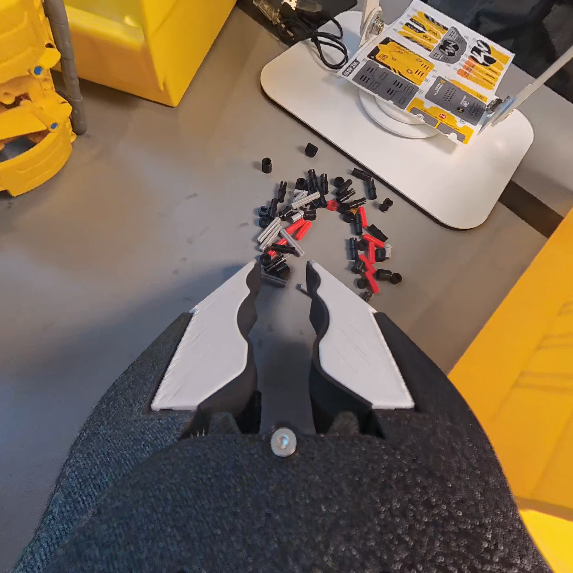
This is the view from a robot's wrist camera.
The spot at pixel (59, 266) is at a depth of 15 centimeters.
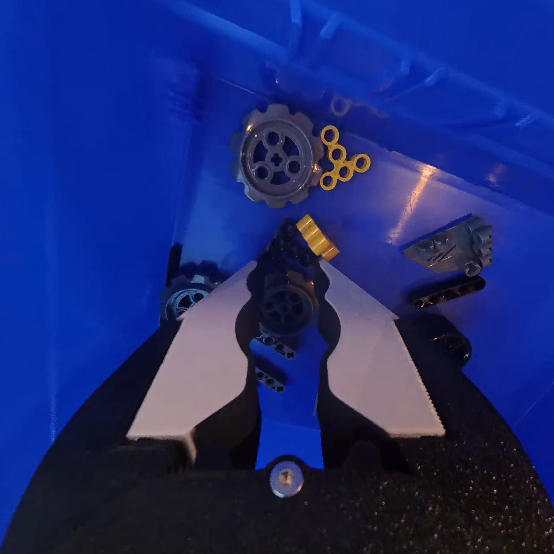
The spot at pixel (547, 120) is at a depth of 6 centimeters.
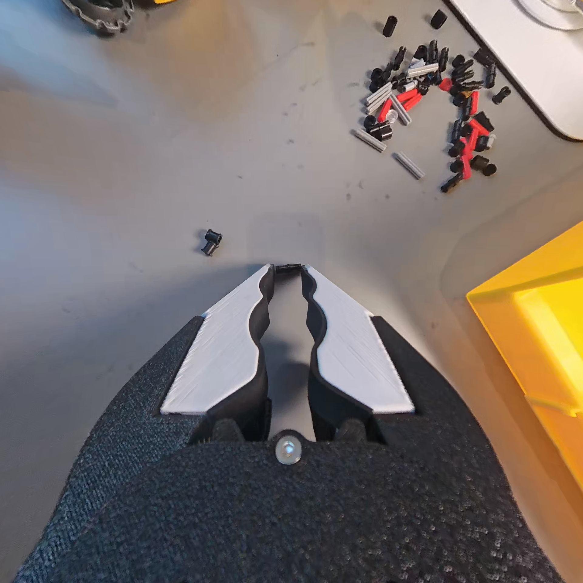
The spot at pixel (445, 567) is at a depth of 4 centimeters.
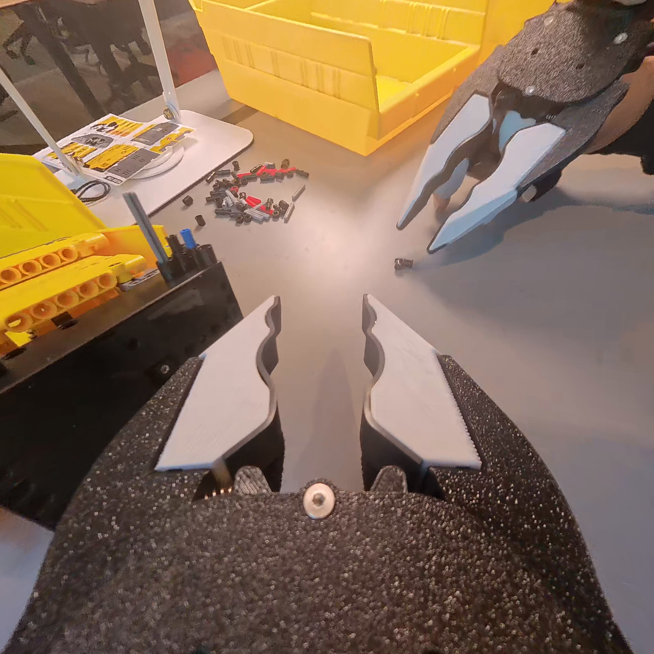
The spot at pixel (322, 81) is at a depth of 29 centimeters.
